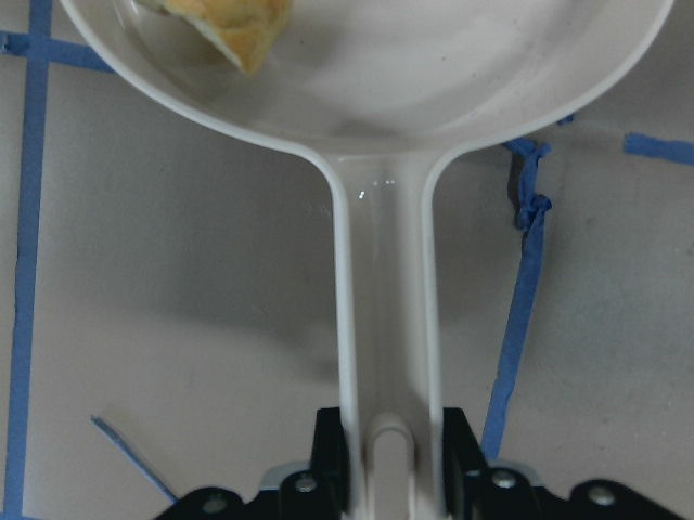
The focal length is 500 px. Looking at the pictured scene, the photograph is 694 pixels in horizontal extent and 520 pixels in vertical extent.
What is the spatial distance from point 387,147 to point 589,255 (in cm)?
11.9

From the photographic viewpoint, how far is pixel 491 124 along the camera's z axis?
0.608ft

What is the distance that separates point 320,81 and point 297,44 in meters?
0.02

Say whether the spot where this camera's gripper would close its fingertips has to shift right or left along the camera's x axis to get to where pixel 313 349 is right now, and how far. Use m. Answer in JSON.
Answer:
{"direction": "left", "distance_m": 0.030}

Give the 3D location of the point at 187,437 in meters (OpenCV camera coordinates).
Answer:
(-0.082, 0.088, 0.252)

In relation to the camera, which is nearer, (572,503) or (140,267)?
(572,503)

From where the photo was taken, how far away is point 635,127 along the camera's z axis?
227 mm

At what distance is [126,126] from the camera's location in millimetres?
230

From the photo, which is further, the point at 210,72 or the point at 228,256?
the point at 228,256

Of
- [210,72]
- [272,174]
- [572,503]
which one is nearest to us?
[572,503]

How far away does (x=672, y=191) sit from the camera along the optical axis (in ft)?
0.76

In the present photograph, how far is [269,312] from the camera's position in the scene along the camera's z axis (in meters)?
0.24

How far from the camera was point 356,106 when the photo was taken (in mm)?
208

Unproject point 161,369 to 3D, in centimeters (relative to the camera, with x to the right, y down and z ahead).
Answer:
(-9.3, 5.3, 24.7)

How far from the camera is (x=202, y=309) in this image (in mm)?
242

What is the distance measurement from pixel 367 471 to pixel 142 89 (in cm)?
13.8

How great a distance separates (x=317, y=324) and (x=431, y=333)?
9.8 cm

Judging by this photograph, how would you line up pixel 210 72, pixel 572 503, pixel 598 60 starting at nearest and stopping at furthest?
pixel 572 503 → pixel 598 60 → pixel 210 72

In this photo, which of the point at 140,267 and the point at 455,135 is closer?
the point at 455,135

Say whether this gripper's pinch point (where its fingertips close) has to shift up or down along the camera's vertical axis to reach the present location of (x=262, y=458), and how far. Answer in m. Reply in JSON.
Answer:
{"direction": "down", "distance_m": 0.042}

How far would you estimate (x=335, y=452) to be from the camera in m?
0.13

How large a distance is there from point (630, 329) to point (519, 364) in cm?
5.5

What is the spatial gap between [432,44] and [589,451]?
207 mm

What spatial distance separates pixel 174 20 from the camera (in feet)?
0.65

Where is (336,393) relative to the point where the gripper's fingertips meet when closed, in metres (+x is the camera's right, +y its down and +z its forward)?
(-0.019, 0.008, 0.087)

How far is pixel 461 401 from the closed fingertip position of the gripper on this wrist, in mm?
97

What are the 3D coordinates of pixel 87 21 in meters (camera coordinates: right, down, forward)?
(-0.084, -0.077, 0.160)
